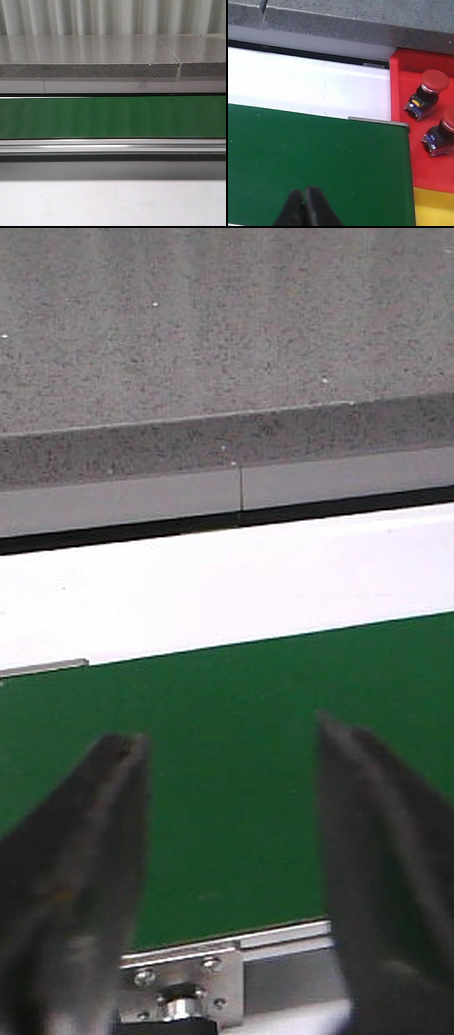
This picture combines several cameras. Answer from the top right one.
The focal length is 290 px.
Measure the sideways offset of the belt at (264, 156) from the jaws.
left by 49 millimeters
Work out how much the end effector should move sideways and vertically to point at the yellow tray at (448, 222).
right by 177 millimeters, down by 166 millimeters
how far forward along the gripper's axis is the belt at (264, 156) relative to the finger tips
208 millimeters
